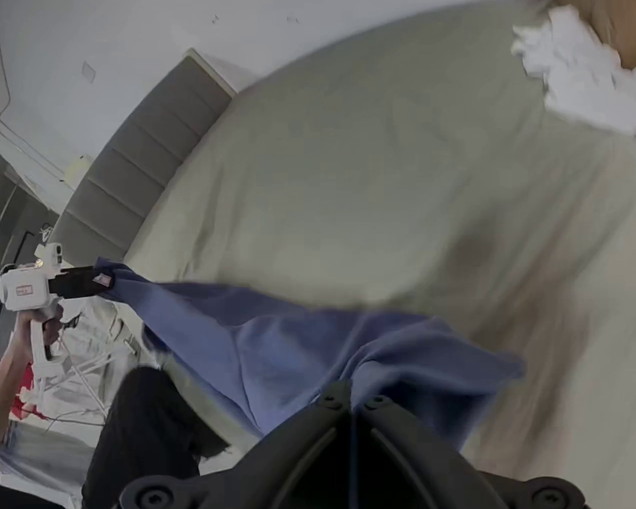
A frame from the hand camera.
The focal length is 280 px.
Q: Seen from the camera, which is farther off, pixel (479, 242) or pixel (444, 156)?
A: pixel (444, 156)
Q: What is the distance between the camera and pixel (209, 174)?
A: 32.8 inches
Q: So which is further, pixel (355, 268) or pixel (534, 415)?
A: pixel (355, 268)
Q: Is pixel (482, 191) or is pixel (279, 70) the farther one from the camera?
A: pixel (279, 70)
